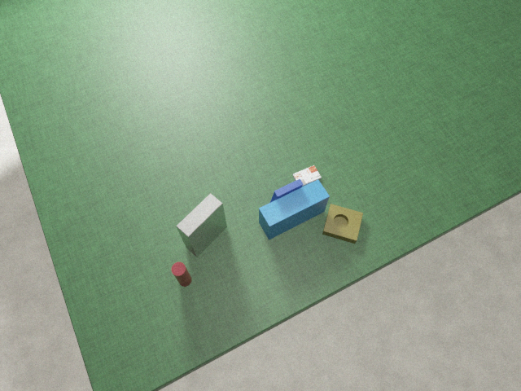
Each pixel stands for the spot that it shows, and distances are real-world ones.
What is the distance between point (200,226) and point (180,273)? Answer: 3.5 in
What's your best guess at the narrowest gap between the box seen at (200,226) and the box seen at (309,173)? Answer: 6.8 in
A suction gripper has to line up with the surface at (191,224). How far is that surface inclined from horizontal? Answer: 0°
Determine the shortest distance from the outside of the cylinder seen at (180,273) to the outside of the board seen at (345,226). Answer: 10.5 in
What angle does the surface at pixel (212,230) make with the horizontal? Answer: 90°
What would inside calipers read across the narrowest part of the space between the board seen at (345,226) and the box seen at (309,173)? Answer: 2.5 in
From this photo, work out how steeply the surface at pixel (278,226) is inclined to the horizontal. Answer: 90°
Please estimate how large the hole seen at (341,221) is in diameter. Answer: 1.2 in
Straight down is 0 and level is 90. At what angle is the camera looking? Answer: 26°
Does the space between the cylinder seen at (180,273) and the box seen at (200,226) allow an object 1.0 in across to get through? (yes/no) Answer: yes
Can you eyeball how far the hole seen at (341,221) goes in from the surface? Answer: 0.5 in
